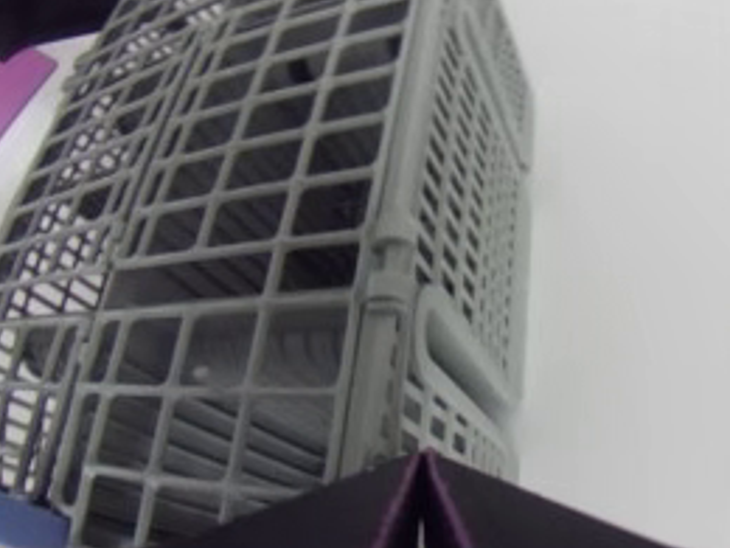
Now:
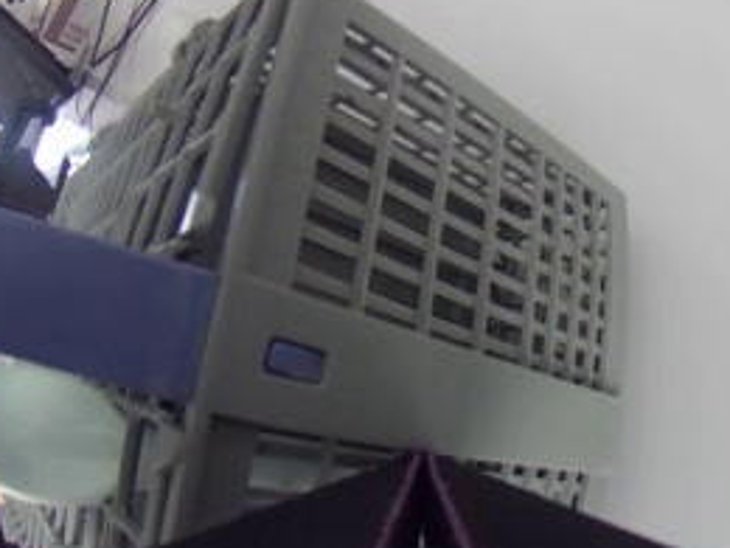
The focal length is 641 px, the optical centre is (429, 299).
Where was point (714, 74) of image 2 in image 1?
[632, 114]
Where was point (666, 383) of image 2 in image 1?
[558, 326]
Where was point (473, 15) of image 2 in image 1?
hidden
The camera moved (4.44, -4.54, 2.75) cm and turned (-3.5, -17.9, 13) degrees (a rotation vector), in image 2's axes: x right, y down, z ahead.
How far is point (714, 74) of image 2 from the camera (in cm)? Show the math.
Same point in image 1: (632, 114)
Lens distortion: too large to triangulate
Depth ≈ 18.5 cm
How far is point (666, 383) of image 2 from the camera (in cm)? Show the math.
Same point in image 1: (558, 326)
Lens distortion: too large to triangulate
Depth ≈ 17.1 cm
